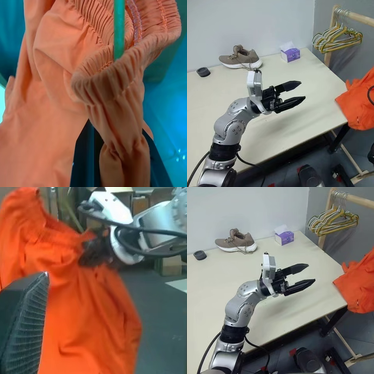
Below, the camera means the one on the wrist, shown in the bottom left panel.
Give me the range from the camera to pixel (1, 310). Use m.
~0.075 m
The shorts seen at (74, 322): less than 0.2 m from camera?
no
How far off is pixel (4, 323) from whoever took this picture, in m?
~0.071 m
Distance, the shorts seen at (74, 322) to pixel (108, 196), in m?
~0.201 m
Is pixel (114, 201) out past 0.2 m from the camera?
yes
